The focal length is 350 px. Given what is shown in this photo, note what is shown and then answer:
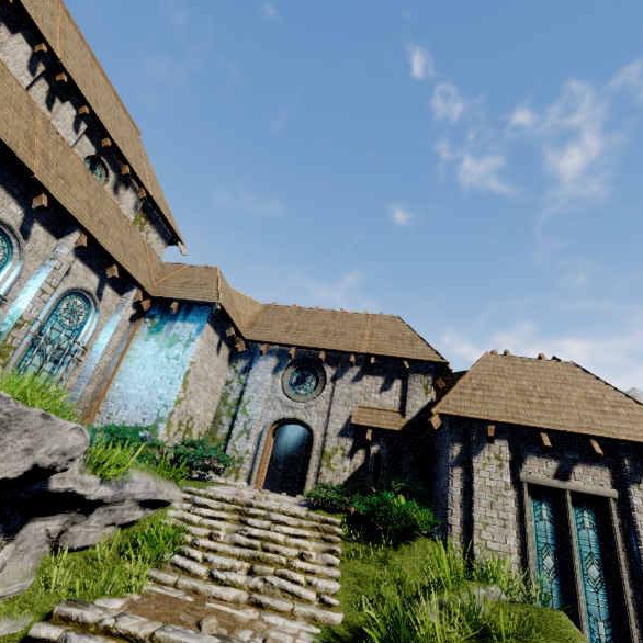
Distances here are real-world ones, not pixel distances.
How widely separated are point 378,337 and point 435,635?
11.8 metres

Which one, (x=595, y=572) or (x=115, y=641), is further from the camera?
(x=595, y=572)

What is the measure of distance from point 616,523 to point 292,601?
8257 millimetres

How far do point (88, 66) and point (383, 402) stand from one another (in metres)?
20.0

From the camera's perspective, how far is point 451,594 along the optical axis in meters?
5.23

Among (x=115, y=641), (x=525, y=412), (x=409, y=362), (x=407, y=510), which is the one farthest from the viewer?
(x=409, y=362)

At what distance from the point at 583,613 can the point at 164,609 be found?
9167mm

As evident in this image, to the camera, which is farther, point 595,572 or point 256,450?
point 256,450

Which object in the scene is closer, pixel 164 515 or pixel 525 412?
pixel 164 515

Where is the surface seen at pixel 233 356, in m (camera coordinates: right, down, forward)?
(-4.05, 1.63, 16.06)

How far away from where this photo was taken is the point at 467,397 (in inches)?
426

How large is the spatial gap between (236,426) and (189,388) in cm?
267

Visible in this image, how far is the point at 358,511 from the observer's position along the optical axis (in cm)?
1087

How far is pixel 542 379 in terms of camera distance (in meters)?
11.7

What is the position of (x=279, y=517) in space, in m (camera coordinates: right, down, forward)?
(-1.11, 5.15, 9.04)

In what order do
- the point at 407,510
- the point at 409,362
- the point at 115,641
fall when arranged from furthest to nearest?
the point at 409,362, the point at 407,510, the point at 115,641

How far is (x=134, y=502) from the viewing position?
7458 mm

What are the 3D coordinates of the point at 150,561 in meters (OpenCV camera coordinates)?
(-3.50, 4.93, 7.06)

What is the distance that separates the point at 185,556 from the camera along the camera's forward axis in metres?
7.36

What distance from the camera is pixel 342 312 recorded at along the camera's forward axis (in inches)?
721

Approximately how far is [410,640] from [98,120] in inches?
744

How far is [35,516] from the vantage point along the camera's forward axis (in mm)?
5907

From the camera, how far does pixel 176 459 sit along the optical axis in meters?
12.4
